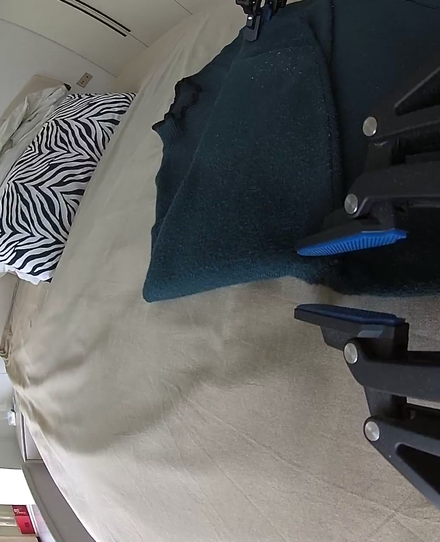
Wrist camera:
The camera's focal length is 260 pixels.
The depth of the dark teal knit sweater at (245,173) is 15.7 centimetres.
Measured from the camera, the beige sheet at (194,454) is 13.7 centimetres away.
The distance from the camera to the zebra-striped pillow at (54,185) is 53.8 centimetres.
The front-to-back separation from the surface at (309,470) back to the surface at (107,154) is 43.3 centimetres.
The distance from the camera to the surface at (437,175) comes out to 4.0 centimetres.
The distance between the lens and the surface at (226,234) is 15.0 centimetres.
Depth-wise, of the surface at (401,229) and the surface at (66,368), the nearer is the surface at (401,229).
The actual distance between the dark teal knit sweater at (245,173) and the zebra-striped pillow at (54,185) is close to 59.8 centimetres.
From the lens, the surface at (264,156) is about 15.2 centimetres away.
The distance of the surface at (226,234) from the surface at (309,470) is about 13.5 centimetres.
